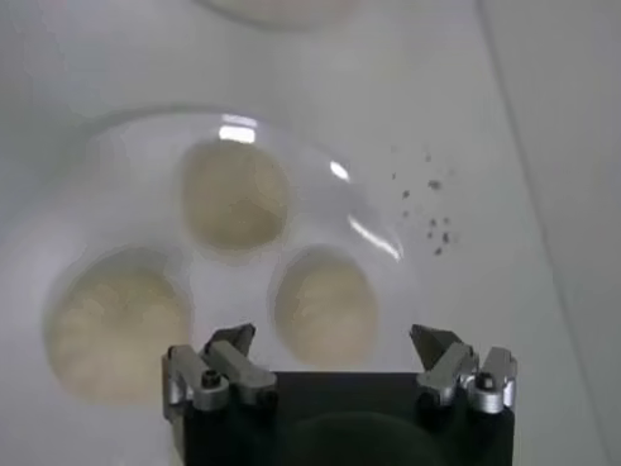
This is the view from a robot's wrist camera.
### What distance is pixel [123, 174] from the camera at?
A. 53.3 centimeters
B. 190.1 centimeters
C. 100.7 centimeters
D. 28.2 centimeters
D

### How far into the scene is pixel [32, 272], counting from the camera?
A. 25.3 centimeters
B. 48.5 centimeters
C. 13.2 centimeters
D. 93.1 centimeters
A

### Does pixel [548, 37] lie farther from the camera than pixel [390, 109]?
A. Yes
B. No
A

### How far into the scene is pixel [583, 161], counting from the camera?
A. 21.3 centimeters
B. 43.4 centimeters
C. 5.1 centimeters
D. 10.5 centimeters
B

### How far off is pixel [264, 72] from whoever took this picture?
A. 34.9 centimeters
B. 75.2 centimeters
A

### From where this photo was taken, how far away is pixel [371, 307]?
A. 53.7 centimeters
B. 34.0 centimeters
C. 133.9 centimeters
D. 84.8 centimeters
B

### distance from pixel [371, 307] to pixel [583, 161]?
A. 45.9 centimeters
B. 29.2 centimeters
B

